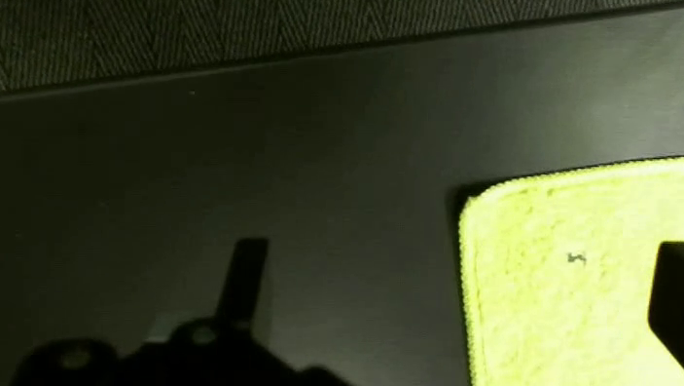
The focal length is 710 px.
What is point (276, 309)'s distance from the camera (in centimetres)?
27.7

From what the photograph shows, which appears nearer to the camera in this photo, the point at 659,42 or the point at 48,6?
the point at 659,42

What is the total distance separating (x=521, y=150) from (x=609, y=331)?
8.8 cm

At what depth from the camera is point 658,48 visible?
270mm

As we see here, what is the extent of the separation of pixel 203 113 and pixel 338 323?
9.7 cm

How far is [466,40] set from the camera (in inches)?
10.19

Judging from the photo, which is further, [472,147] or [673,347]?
[472,147]

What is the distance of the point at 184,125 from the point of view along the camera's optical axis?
0.253 meters

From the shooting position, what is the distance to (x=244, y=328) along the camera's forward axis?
0.122 meters

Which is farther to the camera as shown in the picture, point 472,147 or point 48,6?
point 48,6

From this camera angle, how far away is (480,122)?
0.268 m

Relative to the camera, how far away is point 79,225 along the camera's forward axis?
25.7 centimetres

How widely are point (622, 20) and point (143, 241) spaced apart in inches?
7.69

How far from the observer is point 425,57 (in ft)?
0.848

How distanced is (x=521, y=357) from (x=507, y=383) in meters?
0.013

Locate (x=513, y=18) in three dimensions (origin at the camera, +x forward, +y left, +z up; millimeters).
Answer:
(1042, -251, 257)

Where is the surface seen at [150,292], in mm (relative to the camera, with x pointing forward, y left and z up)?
(268, 72, -37)
